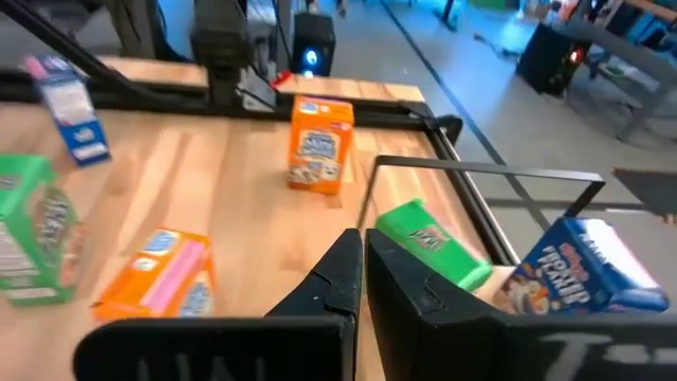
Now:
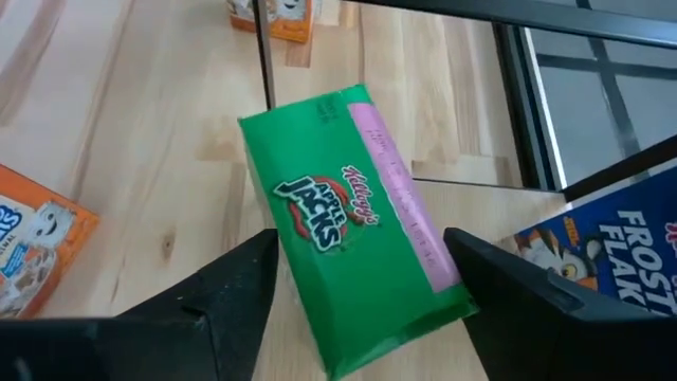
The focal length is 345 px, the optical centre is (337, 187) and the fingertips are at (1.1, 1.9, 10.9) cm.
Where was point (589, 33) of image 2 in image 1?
[506, 172]
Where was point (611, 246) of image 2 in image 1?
[546, 266]
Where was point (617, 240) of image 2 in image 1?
[547, 263]
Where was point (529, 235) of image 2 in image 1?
[508, 283]
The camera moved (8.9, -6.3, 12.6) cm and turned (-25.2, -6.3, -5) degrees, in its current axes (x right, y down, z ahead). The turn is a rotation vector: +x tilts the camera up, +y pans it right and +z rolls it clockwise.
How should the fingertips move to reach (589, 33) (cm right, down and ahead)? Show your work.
Match in image 1: (506, 172)
Lens distortion: small, but there's too little parallax to triangulate reliably
Depth ≈ 11.0 cm
Right of the camera ≈ 8.2 cm
Down from the camera ≈ -5.0 cm
Offset = (right, down, depth) − fingertips = (8.2, -5.0, 11.0) − (1.1, 1.9, 10.9) = (7.1, -6.9, 0.1) cm
Between the fingers? no
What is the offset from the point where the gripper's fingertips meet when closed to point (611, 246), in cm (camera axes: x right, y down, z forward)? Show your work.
Match in image 1: (546, 266)
Lens distortion: small
Corrected for the turn = (546, 266) rotated by (25.2, 6.3, 5) degrees = (597, 133)
Shift in y = 133 − 246 = -113 px
Pixels from centre = 133 − 187 = -54 px
Depth = (focal length × move down − pixels from centre × move ahead) ÷ shift = (345 × (-6.3) − (-54) × 12.6) ÷ (-113) = (-2173.5 − (-680.4)) ÷ (-113) = -1493.1 ÷ (-113) = 13.2 cm
Right of the camera = (x − centre x) × depth ÷ focal length = (611 − 337) × 13.2 ÷ 345 = 10.5 cm
Down from the camera = (y − centre y) × depth ÷ focal length = (246 − 187) × 13.2 ÷ 345 = 2.3 cm
Offset = (right, down, depth) − fingertips = (10.5, 2.3, 13.2) − (1.1, 1.9, 10.9) = (9.4, 0.4, 2.3) cm
Between the fingers? no
